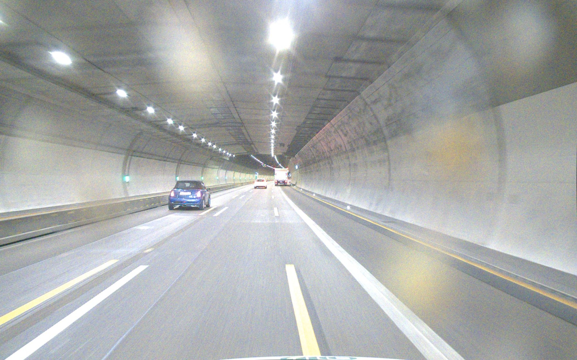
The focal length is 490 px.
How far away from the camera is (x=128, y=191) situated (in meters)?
36.3

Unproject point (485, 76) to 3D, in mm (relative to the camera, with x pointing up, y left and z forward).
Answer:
(2095, -4209, 10612)

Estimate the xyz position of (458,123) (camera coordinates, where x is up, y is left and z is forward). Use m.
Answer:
(1.35, -4.36, 12.83)

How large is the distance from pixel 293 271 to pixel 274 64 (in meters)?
9.92

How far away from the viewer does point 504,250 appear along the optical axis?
9840 millimetres

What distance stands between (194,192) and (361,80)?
9.21 meters

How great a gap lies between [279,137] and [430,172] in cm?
3193

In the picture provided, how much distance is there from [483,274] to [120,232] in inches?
380

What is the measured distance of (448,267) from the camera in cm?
851

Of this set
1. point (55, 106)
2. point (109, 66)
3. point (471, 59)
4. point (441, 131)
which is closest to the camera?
point (471, 59)

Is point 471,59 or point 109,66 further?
point 109,66

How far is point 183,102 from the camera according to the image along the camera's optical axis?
2503cm

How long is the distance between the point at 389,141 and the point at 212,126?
63.9 ft

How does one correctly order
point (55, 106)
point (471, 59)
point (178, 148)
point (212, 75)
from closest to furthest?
point (471, 59) → point (212, 75) → point (55, 106) → point (178, 148)

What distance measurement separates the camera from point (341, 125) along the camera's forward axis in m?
28.2

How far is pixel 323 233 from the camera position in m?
13.7

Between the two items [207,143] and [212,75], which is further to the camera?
[207,143]

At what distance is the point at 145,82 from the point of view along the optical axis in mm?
19686

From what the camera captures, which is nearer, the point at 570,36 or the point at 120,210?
the point at 570,36

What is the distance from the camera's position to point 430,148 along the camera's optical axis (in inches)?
602

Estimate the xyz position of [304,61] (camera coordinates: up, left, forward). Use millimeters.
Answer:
(3611, -382, 15845)

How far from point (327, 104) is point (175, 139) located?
929 inches

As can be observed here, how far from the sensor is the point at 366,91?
19420 millimetres
